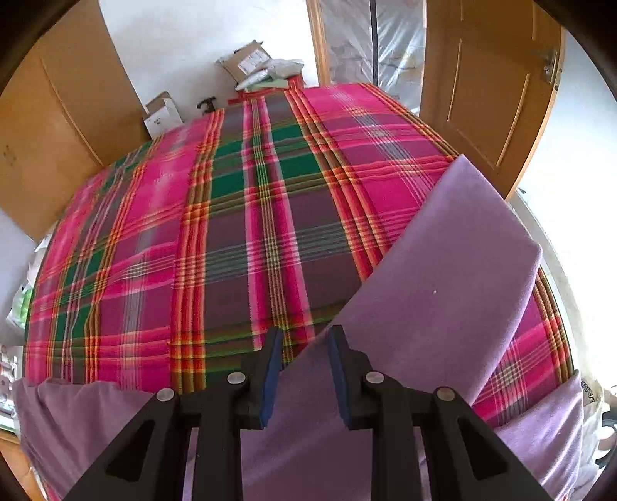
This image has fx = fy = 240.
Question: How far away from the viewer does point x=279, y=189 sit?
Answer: approximately 8.1 inches

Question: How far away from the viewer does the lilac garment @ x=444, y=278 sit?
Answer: approximately 5.5 inches

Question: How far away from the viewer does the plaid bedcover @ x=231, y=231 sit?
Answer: approximately 7.4 inches

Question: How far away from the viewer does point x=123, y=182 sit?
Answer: approximately 11.5 inches

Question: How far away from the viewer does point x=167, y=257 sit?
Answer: approximately 7.3 inches

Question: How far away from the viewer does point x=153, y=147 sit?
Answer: approximately 13.0 inches

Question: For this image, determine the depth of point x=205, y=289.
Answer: approximately 6.5 inches

